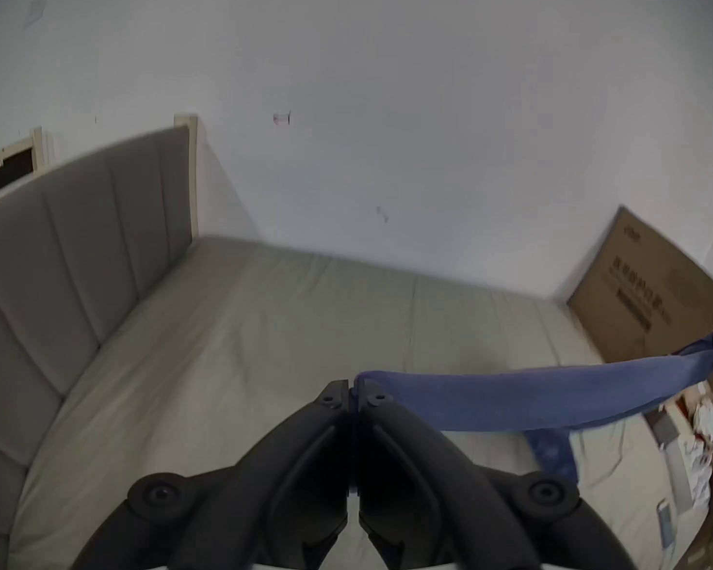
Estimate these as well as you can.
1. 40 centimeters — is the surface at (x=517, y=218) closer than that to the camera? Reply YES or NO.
NO
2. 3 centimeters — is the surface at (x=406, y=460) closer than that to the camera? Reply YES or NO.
NO
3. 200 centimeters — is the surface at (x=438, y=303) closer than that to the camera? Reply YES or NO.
YES
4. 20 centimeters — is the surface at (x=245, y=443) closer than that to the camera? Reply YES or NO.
NO
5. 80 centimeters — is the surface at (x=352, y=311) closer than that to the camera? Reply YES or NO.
YES
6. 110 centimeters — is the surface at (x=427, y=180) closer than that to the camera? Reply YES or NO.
YES
